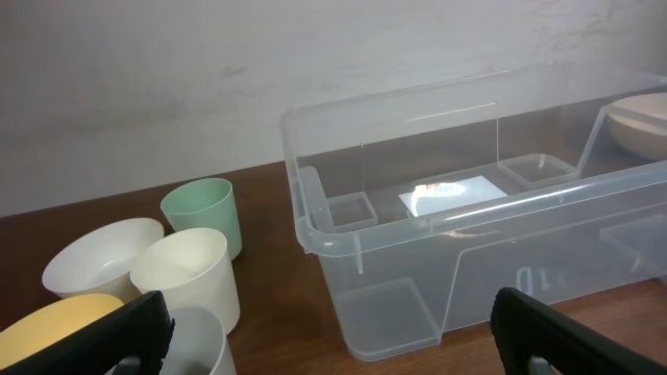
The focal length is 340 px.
> To approach the white round bowl @ x=89, y=267, should a gripper at the image's centre head right or left in the picture?
left
> Would the NumPy slice img[:, :img.shape[1] // 2] include the container @ x=181, y=269?
yes
